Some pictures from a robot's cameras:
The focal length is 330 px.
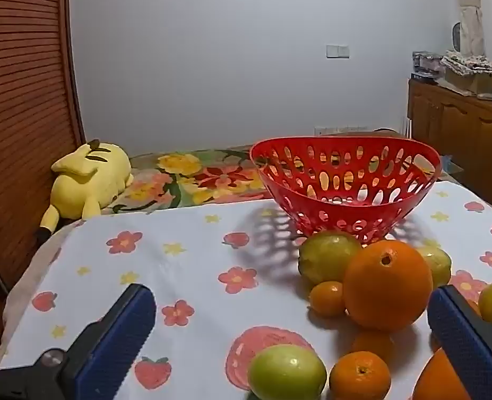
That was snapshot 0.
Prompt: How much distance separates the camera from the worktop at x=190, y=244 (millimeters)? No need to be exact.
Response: 423 mm

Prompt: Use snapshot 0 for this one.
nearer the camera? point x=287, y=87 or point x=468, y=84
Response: point x=468, y=84

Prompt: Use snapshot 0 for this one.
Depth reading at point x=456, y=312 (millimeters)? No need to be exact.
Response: 80 mm

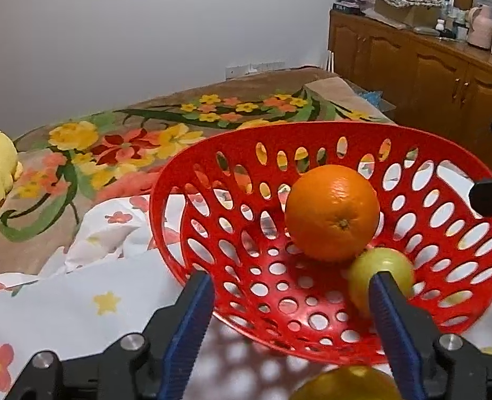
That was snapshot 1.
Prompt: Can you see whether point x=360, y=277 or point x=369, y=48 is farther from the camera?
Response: point x=369, y=48

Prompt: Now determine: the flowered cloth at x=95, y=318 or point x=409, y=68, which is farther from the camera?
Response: point x=409, y=68

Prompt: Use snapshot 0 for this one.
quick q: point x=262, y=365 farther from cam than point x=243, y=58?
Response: nope

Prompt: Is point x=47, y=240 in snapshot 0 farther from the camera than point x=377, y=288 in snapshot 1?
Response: yep

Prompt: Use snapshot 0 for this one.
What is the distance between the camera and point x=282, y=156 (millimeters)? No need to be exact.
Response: 480 mm

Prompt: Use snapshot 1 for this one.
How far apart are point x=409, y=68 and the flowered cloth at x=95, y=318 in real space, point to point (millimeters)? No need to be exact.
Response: 1742 mm

